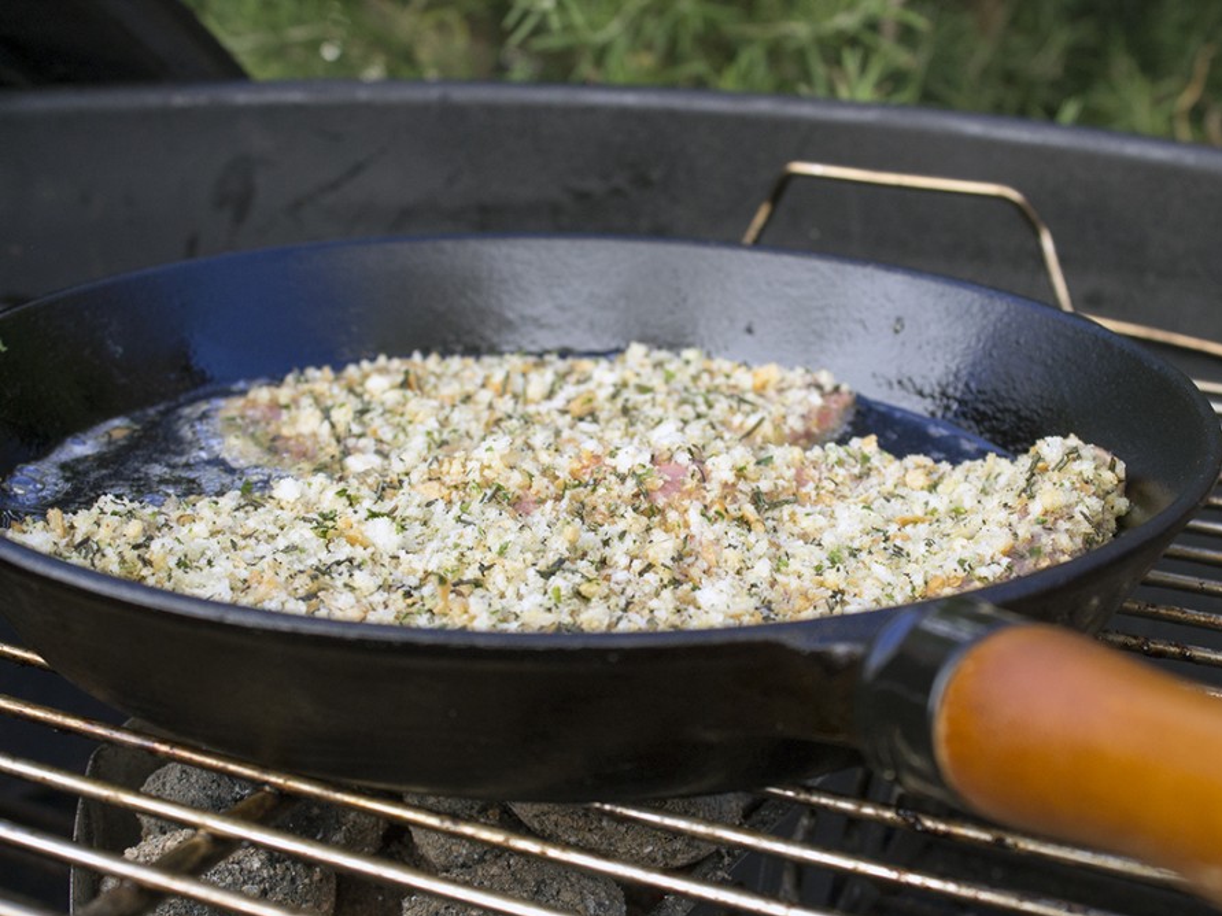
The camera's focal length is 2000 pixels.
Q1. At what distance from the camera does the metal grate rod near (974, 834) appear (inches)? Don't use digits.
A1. eighteen inches

